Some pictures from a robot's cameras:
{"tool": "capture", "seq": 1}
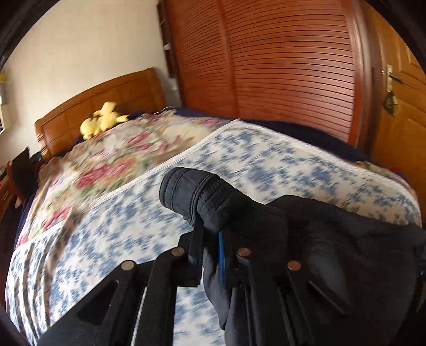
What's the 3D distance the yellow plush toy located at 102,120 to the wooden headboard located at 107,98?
roughly 0.28 metres
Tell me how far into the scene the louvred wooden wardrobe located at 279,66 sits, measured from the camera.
0.54 metres, roughly.
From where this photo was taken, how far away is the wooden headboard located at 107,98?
Somewhere near 1.21 metres.
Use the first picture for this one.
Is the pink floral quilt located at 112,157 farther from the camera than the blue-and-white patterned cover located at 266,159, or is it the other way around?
That would be the pink floral quilt.
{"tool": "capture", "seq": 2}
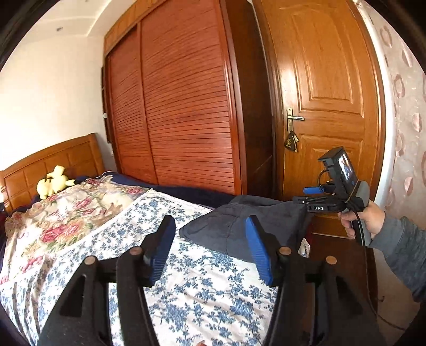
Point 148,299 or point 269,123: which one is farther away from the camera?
Point 269,123 is further away.
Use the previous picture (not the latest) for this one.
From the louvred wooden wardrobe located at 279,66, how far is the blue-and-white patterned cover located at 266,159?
approx 0.45 metres
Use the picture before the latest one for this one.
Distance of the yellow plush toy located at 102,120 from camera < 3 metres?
Yep.
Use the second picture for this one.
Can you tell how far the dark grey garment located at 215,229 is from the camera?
0.48 metres, roughly.
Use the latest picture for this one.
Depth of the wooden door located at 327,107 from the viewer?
It's roughly 0.82 metres from the lens.
